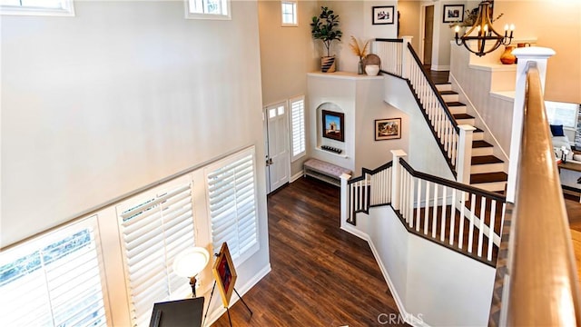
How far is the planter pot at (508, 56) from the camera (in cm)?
641.2
